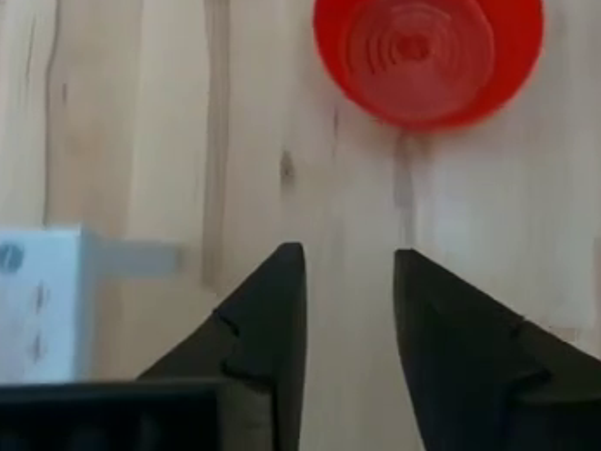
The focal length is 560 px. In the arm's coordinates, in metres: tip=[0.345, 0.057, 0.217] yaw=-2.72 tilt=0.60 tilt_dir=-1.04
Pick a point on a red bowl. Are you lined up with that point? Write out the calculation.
Red bowl: pixel (428, 0)
Going straight down, the gripper lands at: (351, 299)
Gap right in the picture: about 0.049 m
Gap up in the picture: about 0.172 m
Picture right, in the arm's axes = (cos(yaw), sin(yaw)) = (cos(-2.72), sin(-2.72)) = (-0.912, -0.409)
Picture up, in the arm's axes = (-sin(yaw), cos(yaw)) = (0.409, -0.912)
Move = gap right * picture right + gap up * picture up = 0.049 * (-0.912, -0.409) + 0.172 * (0.409, -0.912) = (0.026, -0.177) m
Target = tip + move = (0.345, 0.057) + (0.026, -0.177) = (0.371, -0.120) m
Distance to move = sqrt(0.026^2 + (-0.177)^2) = 0.179 m
Lined up (within 0.02 m)? 0.179 >= 0.02, so no
